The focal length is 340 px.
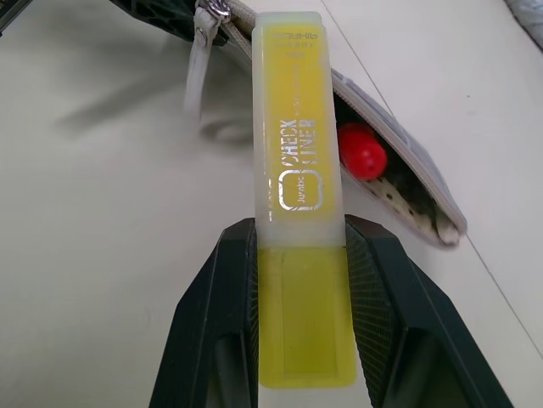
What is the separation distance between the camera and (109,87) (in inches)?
7.47

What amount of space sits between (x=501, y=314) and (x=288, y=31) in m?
0.241

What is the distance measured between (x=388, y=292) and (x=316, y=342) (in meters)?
0.030

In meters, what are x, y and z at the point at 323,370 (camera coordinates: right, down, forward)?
(0.014, 0.042, 0.084)

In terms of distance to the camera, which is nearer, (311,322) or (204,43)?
(311,322)

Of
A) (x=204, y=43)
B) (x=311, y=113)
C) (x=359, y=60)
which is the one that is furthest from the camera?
(x=359, y=60)

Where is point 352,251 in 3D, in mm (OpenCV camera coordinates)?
(22, 12, 84)

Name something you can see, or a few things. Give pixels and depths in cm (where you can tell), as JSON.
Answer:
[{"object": "highlighter", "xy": [296, 195], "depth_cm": 9.3}, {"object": "red marker", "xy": [363, 150]}]

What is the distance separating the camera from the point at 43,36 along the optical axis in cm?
18.8

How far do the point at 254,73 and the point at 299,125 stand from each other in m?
0.024

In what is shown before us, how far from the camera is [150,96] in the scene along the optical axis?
0.643ft

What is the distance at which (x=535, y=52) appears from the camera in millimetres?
437

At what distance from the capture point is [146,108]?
0.193m

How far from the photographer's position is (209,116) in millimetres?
204

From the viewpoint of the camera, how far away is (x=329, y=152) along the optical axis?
0.316ft

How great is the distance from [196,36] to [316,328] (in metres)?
0.123

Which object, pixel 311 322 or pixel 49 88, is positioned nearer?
pixel 311 322

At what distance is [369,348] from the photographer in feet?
0.234
